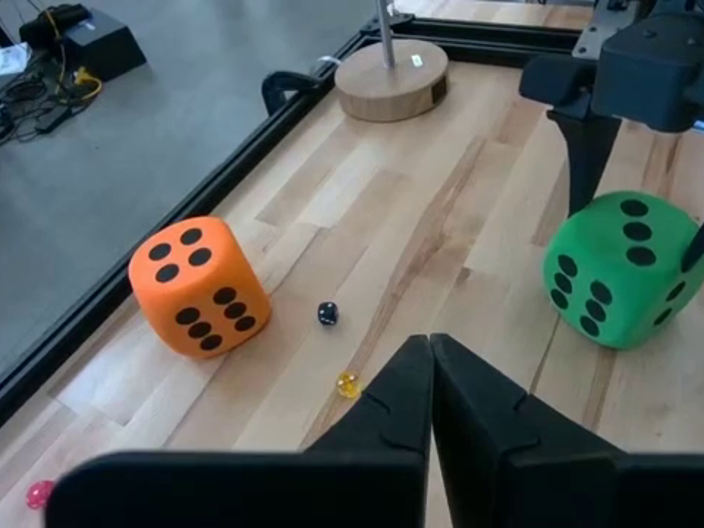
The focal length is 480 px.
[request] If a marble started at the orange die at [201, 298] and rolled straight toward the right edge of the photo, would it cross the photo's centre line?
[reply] Yes
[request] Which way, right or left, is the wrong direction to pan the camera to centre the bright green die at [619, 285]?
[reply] Left
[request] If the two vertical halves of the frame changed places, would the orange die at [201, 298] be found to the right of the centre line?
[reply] Yes
